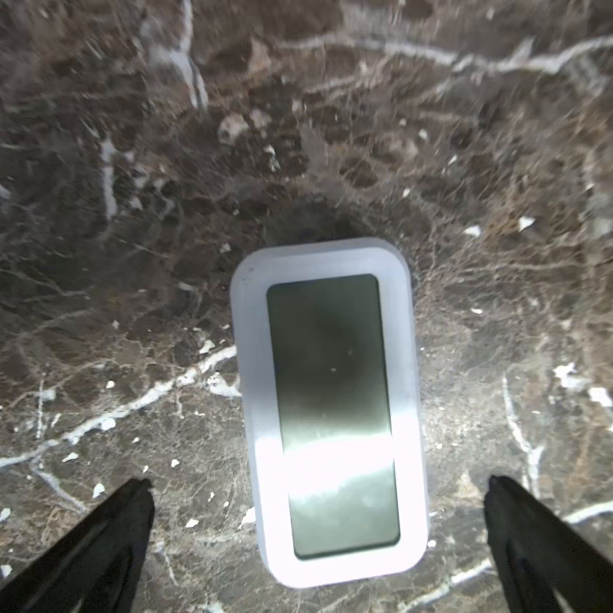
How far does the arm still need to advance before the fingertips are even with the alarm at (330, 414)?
Roughly 4.4 centimeters.

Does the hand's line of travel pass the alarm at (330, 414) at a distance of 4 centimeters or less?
Yes.

